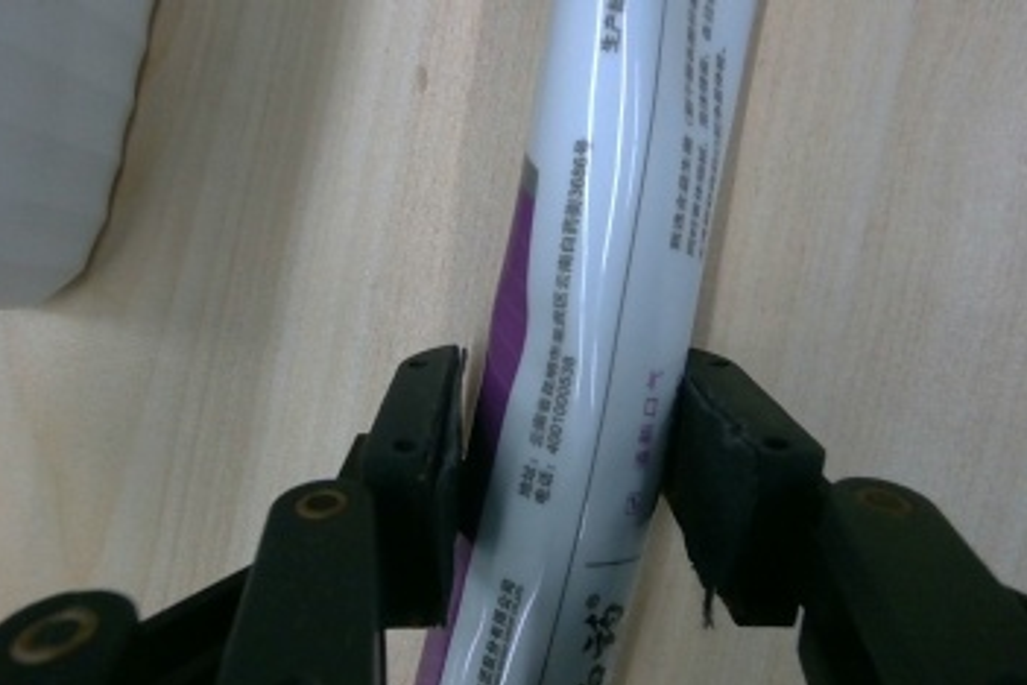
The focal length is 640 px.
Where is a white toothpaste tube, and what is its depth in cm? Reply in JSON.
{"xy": [642, 65], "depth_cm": 8.1}
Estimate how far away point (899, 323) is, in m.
0.106
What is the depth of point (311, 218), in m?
0.119
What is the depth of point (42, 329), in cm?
12.8
